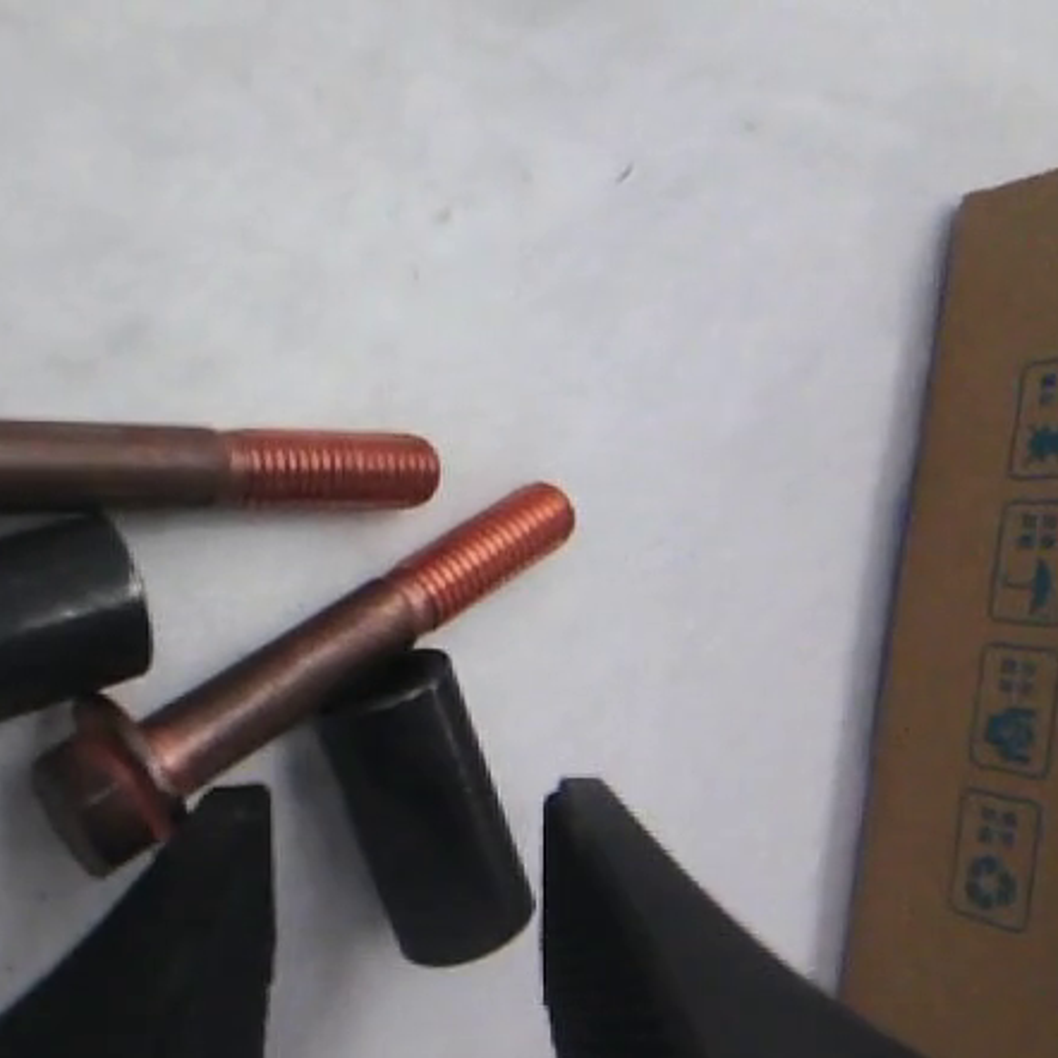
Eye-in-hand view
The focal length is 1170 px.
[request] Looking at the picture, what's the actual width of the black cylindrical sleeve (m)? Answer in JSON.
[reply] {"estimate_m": 0.017}
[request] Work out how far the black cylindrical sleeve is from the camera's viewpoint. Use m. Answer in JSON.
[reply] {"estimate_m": 0.131}
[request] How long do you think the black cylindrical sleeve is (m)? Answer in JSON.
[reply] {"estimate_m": 0.035}
